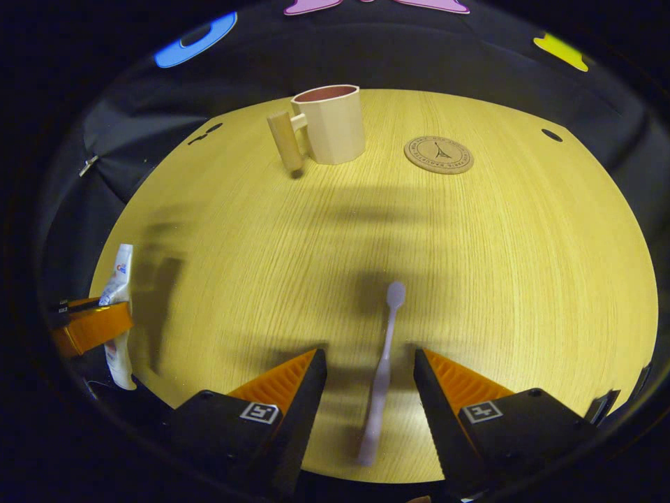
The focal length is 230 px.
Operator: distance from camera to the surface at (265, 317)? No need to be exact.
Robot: 19cm
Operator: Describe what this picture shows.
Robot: A gripper with black and orange fingers reaches over a light wooden table holding a mug, a round coaster and a long thin purplish utensil, with a white tube held in another orange gripper at the left.
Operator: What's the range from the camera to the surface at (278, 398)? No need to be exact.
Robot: 8cm
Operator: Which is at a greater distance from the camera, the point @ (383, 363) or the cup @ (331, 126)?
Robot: The cup
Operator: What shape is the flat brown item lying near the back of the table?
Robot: It is round, like a disc.
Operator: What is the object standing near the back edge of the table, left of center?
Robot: A mug with a handle
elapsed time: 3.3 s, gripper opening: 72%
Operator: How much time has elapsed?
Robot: The elapsed time is 3.3 s.
